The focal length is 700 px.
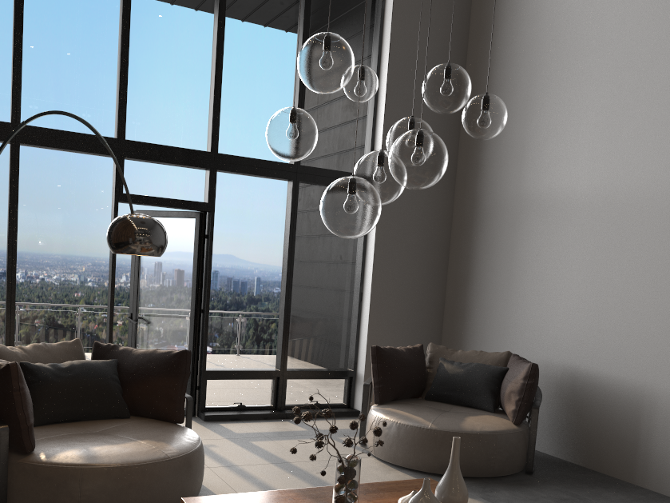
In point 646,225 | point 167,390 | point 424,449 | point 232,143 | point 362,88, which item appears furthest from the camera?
point 232,143

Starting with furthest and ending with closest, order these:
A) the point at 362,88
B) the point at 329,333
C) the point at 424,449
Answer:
the point at 329,333 → the point at 424,449 → the point at 362,88

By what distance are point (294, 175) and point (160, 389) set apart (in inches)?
121

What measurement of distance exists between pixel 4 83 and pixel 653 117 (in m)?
5.20

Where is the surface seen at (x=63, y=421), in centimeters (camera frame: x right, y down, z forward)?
(-172, 107, 427)

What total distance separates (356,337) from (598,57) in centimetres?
340

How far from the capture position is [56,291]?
6.06 meters

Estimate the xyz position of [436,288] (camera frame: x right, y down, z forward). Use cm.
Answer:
(110, 41, 766)

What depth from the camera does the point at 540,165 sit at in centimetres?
668

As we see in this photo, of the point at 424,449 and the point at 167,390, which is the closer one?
the point at 167,390

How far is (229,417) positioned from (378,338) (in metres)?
1.79

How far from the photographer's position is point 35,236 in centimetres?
599

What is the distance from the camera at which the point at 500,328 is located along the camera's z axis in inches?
272

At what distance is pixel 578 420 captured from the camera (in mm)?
5935

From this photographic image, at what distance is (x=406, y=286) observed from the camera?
7476 mm

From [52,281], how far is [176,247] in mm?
1247

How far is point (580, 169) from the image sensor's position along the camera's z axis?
6.25 m

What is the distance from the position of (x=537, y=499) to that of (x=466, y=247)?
127 inches

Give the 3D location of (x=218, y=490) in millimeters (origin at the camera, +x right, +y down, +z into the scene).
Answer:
(-765, 1562, 4411)

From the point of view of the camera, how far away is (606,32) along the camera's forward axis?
6184 mm

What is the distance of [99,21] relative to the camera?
627cm

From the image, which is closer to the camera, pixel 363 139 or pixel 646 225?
pixel 646 225

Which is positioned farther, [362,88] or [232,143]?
[232,143]
